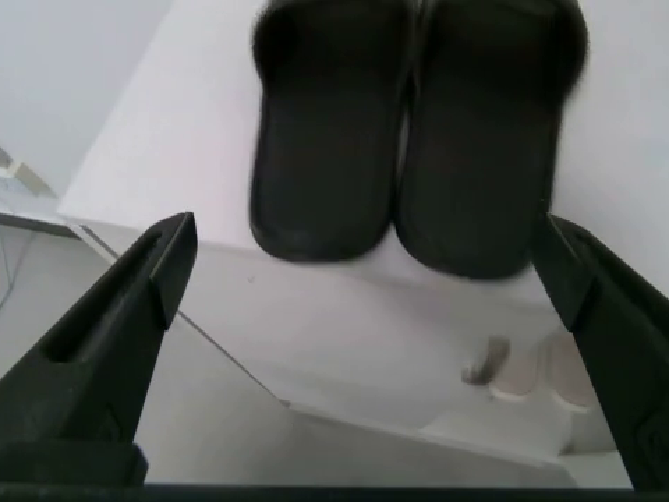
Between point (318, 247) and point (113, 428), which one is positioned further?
point (318, 247)

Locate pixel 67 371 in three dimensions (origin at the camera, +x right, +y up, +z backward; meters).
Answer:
(-0.044, -0.020, -0.076)

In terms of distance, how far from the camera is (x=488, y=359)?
36.6 centimetres

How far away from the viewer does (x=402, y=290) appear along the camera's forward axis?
27.7 centimetres

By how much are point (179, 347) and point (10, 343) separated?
0.443m

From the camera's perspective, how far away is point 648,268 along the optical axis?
251mm

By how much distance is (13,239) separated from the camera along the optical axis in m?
1.245

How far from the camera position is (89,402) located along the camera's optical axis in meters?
0.075

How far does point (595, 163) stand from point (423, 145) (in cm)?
11.2

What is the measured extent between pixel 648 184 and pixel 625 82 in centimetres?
8.3

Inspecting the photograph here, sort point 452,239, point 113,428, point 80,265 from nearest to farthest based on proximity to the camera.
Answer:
point 113,428
point 452,239
point 80,265

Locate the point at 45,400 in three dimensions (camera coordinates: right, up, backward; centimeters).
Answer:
(-4.5, -2.3, -7.1)

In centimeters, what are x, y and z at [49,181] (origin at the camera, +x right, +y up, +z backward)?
(-61.3, 14.8, -98.2)

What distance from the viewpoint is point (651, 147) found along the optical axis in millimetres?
287

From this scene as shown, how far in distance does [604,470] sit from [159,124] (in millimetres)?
826

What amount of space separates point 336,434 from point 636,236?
0.899 m

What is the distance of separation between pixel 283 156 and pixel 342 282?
8.4 cm

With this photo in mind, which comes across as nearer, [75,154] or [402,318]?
[402,318]

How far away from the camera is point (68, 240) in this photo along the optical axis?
48.06 inches

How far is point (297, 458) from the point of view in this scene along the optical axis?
102.6 cm

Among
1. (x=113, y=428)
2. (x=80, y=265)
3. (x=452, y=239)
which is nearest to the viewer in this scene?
(x=113, y=428)

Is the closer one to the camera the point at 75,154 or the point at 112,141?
the point at 112,141

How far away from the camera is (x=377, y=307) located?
31.4cm
